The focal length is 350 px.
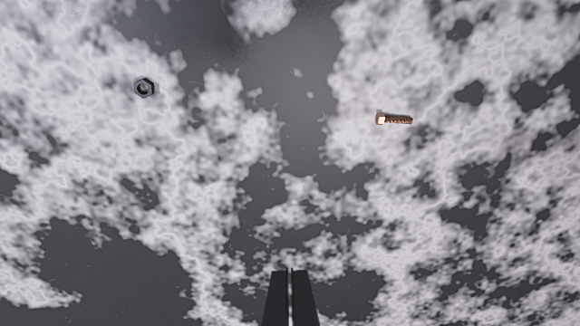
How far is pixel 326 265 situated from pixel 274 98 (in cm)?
18.0

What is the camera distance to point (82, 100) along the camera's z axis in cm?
27.0

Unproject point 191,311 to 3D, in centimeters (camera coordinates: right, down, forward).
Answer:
(-10.6, 15.9, 37.5)

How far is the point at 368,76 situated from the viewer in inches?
10.57

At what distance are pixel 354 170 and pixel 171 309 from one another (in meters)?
0.25

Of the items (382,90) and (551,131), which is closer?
(382,90)

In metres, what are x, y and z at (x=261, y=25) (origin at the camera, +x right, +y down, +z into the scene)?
(-0.020, -0.098, 0.250)

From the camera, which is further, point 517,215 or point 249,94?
point 517,215

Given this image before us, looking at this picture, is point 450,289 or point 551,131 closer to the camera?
point 551,131

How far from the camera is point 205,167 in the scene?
0.980 ft

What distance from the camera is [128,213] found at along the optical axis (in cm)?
31.7

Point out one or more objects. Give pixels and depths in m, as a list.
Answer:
- nut [141,92]: 0.265 m
- bolt [391,119]: 0.277 m

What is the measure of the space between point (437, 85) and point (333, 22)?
9.6 cm

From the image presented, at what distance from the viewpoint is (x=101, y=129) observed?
0.922ft

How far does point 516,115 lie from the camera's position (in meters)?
0.29

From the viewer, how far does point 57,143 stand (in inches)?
11.23

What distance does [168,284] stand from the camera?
357 millimetres

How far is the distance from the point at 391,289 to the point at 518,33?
0.26m
